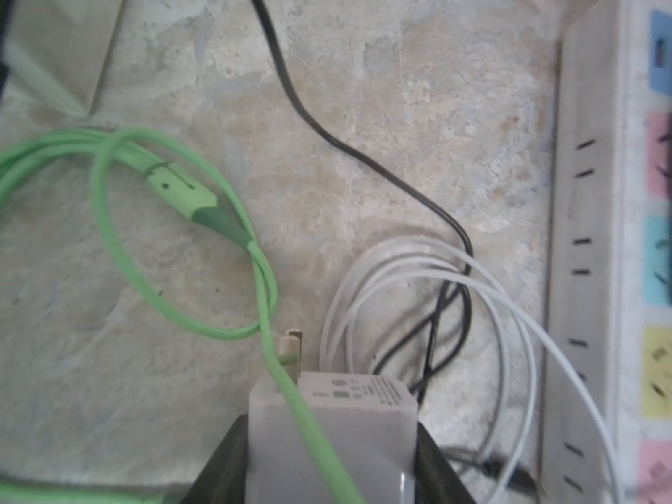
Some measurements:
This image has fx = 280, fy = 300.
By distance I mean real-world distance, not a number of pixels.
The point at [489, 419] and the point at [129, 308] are 162 mm apart.
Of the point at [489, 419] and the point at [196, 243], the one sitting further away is the point at [489, 419].
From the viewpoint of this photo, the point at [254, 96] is 122 mm away.
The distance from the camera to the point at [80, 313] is 99 mm.
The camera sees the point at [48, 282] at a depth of 98 mm.
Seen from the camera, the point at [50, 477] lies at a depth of 92 mm.
